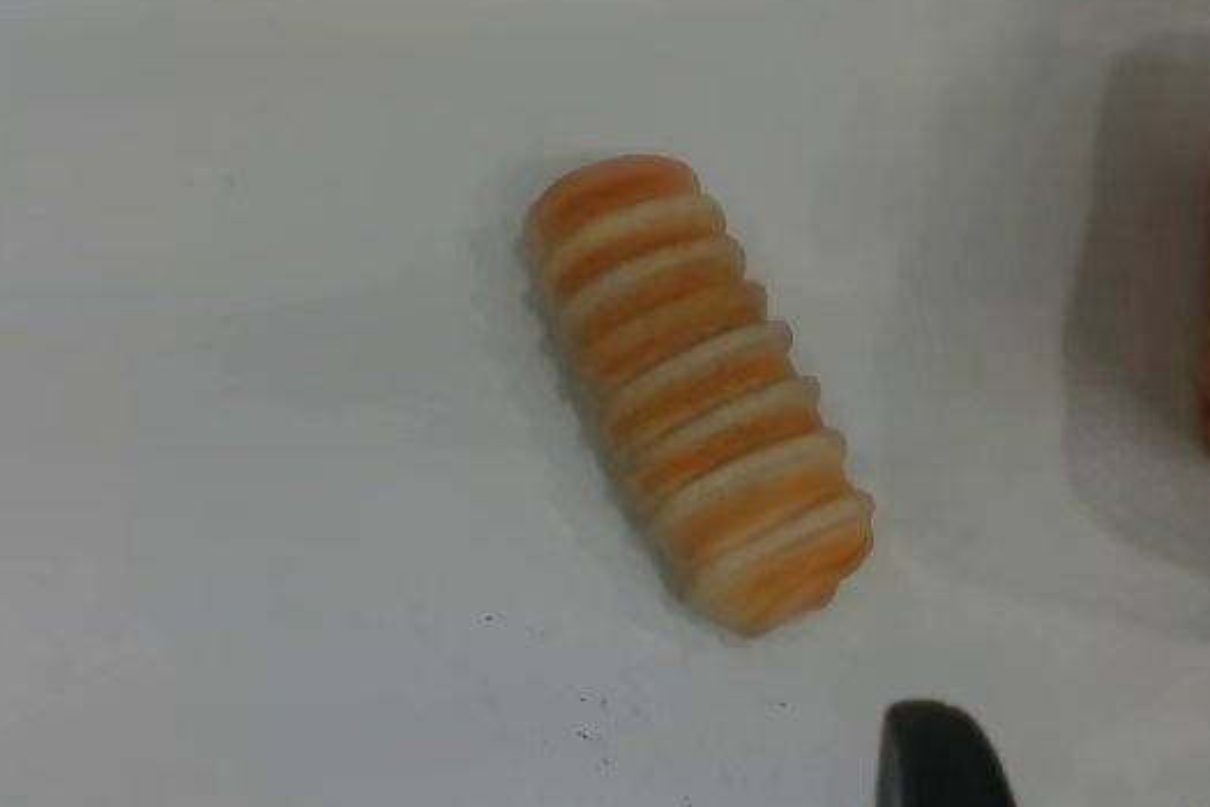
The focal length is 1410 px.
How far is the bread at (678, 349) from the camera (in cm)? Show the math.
Actual span: about 12.7 cm
Edge pixels: (590, 166), (804, 611)
Span in pixels = sqrt((804 - 590)^2 + (611 - 166)^2) = 494 px
Distance from the camera = focal length * actual span / span in pixels = 1410 * 12.7 / 494 = 36.2 cm
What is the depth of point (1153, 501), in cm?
41.3
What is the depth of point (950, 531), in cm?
39.5
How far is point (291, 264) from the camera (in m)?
0.38
